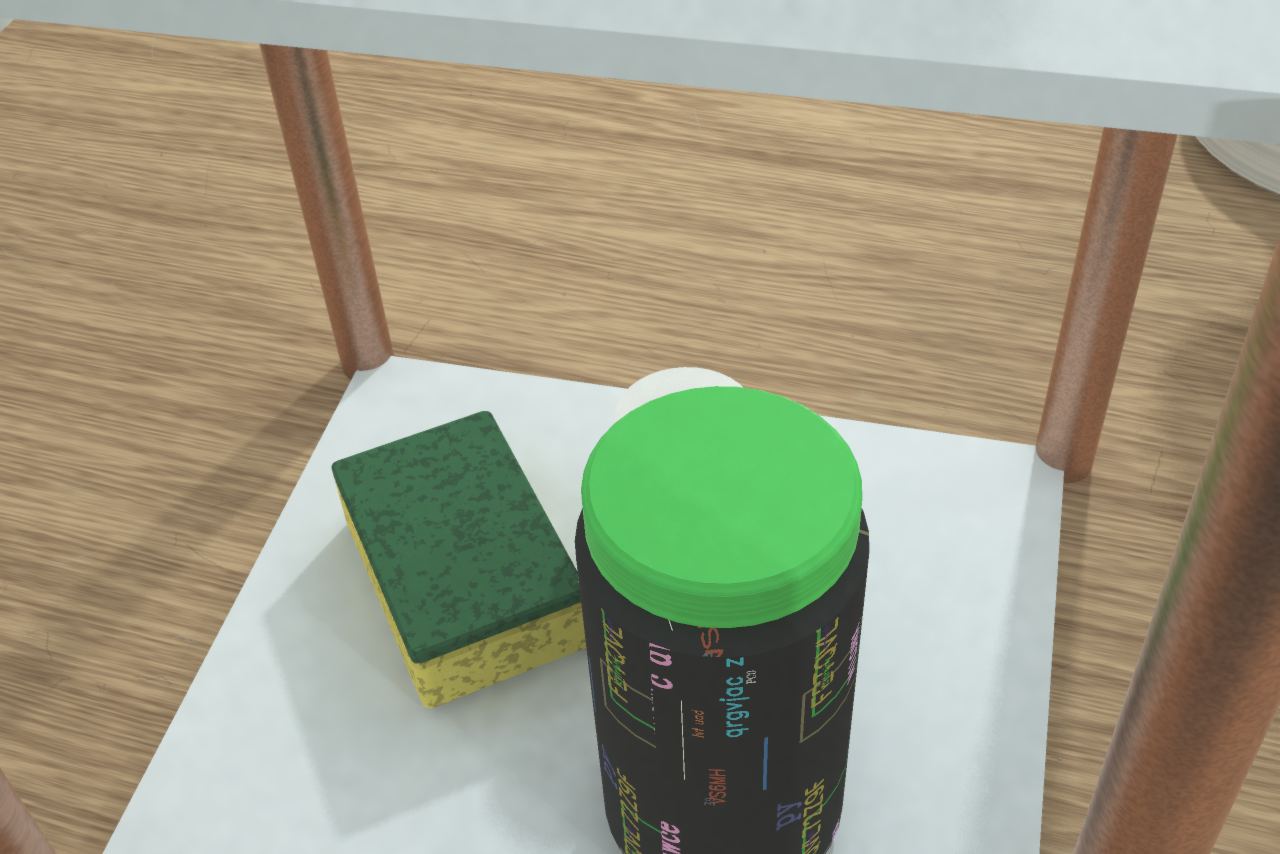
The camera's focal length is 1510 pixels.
> Which has the lower depth value, the jar near (x=722, y=621) or pixel (x=464, y=502)?
1) the jar near (x=722, y=621) 2) pixel (x=464, y=502)
1
> How far from the camera would you say the sponge near (x=461, y=557) is?
1) 10.3 cm 2) 47.0 cm 3) 4.8 cm 4) 22.0 cm
2
> Of pixel (x=1050, y=447) and pixel (x=568, y=842), which has the smaller depth?
1) pixel (x=568, y=842) 2) pixel (x=1050, y=447)
1
> How far is pixel (x=286, y=558) from where the picture was taken?
1) 141.5 cm 2) 30.9 cm 3) 85.2 cm 4) 51.3 cm
4
> Which is the far one, pixel (x=1091, y=289) or pixel (x=904, y=154)?
1) pixel (x=904, y=154) 2) pixel (x=1091, y=289)
1
> Where along the depth axis is pixel (x=567, y=428), counting from the camera?
1) 55.0 cm 2) 80.4 cm
1
> Checking: how far is the sponge near (x=461, y=557) from the jar near (x=722, y=621)?
1) 26.1 cm 2) 10.1 cm 3) 16.2 cm
3
